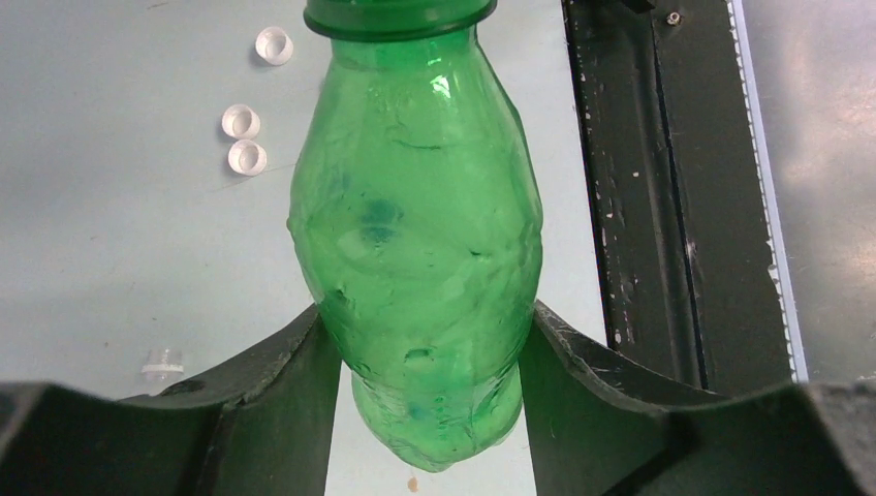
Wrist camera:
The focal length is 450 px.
- If the picture were mirrored horizontally, on which side of the green bottle at (x=414, y=212) would the white bottle cap at (x=272, y=40) show up, right or left?
= right
- If the green bottle at (x=414, y=212) started tipping sideways toward the white bottle cap at (x=272, y=40), which side of the green bottle at (x=414, y=212), right or left as the camera sees it, would need a brace?
= left
- Suppose a depth sensor's output is colored so far things are bright and near things are dark. Which of the white bottle cap at (x=272, y=40) or the green bottle at (x=414, y=212) shows up brighter?
= the white bottle cap
